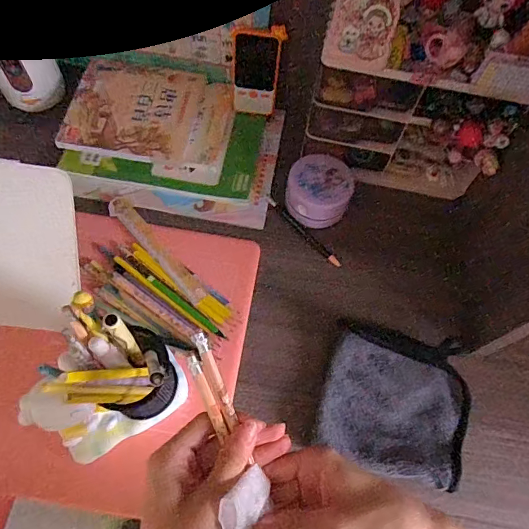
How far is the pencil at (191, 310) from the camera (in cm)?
50.5
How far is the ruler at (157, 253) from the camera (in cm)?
54.9
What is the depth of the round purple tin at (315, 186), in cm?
56.8
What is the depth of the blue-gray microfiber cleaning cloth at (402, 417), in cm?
47.9
